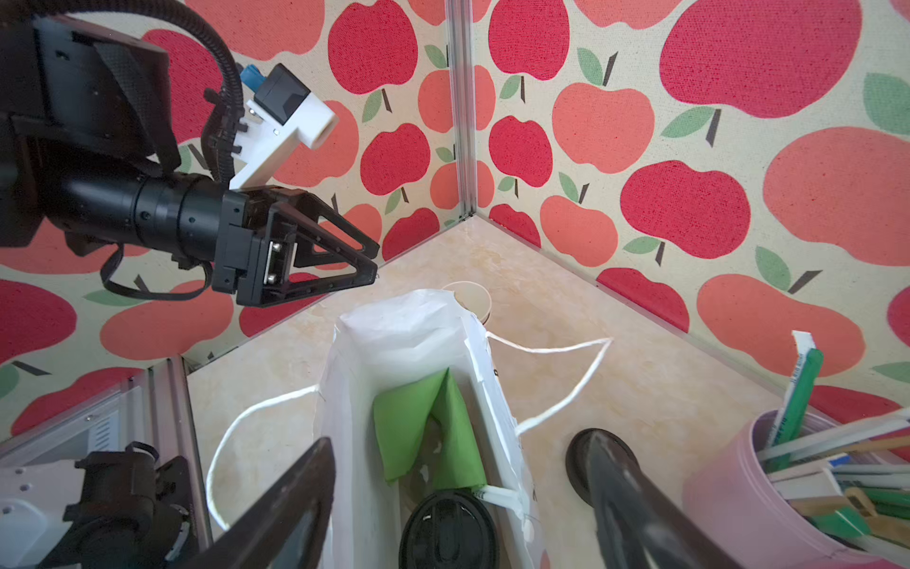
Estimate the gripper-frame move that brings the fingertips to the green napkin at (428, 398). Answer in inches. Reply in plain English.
The hand-frame displacement from the fingertips to the green napkin at (428, 398) is 1.3in to the left, 7.0in down and 7.5in forward.
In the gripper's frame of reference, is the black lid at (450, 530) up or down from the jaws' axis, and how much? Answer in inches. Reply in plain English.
The TCP, moving up or down in the gripper's own frame to center on the black lid at (450, 530), needs to go 8.8in down.
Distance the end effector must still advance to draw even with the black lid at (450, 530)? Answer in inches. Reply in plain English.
The forward offset of the black lid at (450, 530) from the gripper's fingertips along the approach axis is 3.7in.
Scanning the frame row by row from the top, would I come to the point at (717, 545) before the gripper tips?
No.
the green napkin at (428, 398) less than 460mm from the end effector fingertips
yes
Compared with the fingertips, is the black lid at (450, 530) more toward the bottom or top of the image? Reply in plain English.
The black lid at (450, 530) is closer to the bottom edge than the fingertips.
